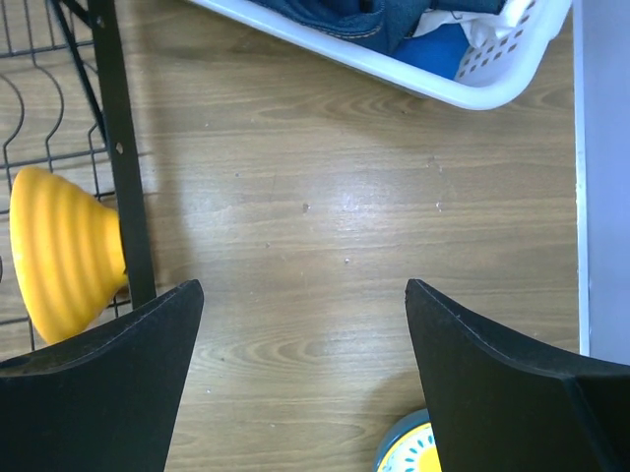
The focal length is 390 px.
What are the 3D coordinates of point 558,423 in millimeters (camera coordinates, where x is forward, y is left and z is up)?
(56, -36, -27)

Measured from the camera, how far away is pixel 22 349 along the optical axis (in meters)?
0.338

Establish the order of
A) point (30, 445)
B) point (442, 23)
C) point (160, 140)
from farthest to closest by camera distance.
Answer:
point (160, 140) > point (442, 23) > point (30, 445)

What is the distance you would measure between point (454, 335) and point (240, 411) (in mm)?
296

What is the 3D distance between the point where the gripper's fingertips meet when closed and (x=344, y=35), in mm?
159

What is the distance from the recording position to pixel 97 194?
33.0 centimetres

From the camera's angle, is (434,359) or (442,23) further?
(442,23)

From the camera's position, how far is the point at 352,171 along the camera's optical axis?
0.342 m

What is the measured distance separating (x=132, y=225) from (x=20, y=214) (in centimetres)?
7.9

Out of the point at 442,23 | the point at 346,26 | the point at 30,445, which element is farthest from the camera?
the point at 442,23

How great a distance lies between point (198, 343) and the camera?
1.118 ft

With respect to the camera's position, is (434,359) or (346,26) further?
(346,26)

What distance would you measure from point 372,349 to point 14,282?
323mm

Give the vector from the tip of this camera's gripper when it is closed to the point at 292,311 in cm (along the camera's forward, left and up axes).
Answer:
(19.3, 1.6, -4.5)

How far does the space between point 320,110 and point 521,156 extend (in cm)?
18.5

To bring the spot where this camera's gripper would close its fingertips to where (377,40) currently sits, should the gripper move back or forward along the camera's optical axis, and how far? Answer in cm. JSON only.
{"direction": "forward", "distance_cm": 8.3}

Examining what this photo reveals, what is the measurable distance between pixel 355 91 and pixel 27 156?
29.6 centimetres

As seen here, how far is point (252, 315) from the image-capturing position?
0.341 metres

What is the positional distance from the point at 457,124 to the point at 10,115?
39.6cm

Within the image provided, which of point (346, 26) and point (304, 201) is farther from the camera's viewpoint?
point (304, 201)

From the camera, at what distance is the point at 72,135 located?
0.338 m

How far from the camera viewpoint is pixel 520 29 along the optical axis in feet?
0.825

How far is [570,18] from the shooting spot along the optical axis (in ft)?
1.134

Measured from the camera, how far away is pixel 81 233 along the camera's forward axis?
9.50 inches

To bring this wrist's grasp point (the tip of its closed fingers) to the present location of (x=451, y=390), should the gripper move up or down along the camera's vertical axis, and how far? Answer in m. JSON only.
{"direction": "down", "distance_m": 0.020}

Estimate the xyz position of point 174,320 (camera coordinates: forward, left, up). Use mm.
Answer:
(120, 45, -26)

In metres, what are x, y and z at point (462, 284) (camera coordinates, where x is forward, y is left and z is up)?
(0.344, -0.129, -0.042)
